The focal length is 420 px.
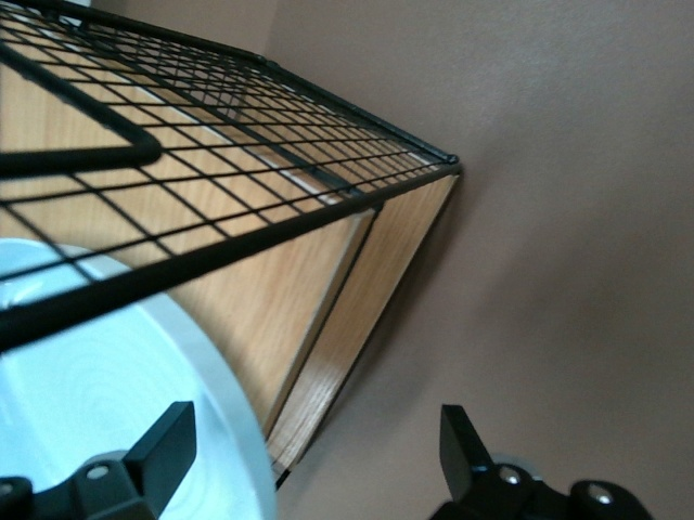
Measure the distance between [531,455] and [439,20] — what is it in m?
0.287

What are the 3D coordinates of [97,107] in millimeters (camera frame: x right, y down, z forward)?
(-55, -33, 90)

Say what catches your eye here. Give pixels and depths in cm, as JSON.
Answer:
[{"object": "pale dish", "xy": [87, 411], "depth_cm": 20.0}]

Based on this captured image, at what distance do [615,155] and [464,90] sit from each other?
0.089m

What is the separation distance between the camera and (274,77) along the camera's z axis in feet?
0.911

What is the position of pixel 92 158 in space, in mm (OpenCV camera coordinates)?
(-45, -18, 73)

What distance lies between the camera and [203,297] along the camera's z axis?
154 millimetres

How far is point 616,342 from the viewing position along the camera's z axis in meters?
0.246

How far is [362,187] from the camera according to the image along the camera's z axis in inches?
5.56

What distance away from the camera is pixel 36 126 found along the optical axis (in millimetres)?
161

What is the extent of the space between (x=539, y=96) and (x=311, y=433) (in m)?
0.305

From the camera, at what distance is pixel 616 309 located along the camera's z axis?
241 mm

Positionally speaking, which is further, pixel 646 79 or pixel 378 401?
pixel 378 401

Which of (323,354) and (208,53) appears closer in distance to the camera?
(208,53)

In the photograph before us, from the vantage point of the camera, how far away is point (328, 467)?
37.3cm

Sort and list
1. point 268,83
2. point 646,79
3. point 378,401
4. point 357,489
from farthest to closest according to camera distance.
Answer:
point 357,489 → point 378,401 → point 268,83 → point 646,79

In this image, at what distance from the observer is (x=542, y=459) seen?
0.936 feet

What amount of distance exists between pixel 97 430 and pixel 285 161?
0.555 ft
